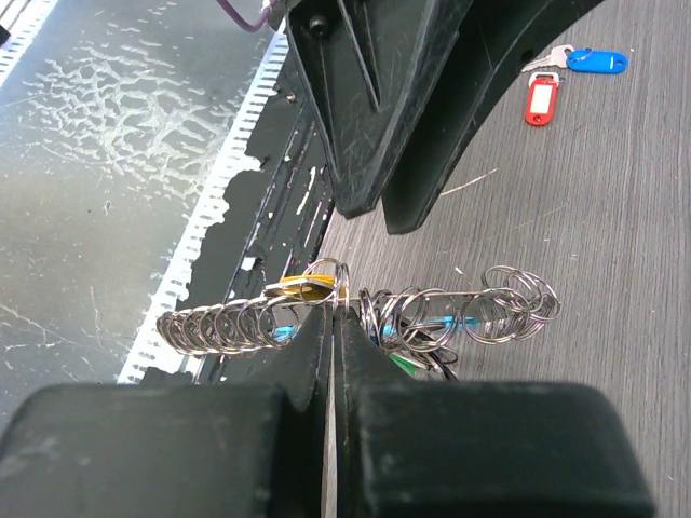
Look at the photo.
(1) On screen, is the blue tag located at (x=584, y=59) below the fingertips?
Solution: No.
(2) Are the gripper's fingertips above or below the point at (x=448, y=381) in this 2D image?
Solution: In the 2D image, the gripper's fingertips are above the point at (x=448, y=381).
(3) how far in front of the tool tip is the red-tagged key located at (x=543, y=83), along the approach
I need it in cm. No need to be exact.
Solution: The red-tagged key located at (x=543, y=83) is 28 cm ahead.
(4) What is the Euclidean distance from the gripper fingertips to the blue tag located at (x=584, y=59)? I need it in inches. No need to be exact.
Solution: The gap is 15 in.
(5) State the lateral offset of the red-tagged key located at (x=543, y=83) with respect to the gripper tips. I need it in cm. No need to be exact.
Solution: About 18 cm to the right.
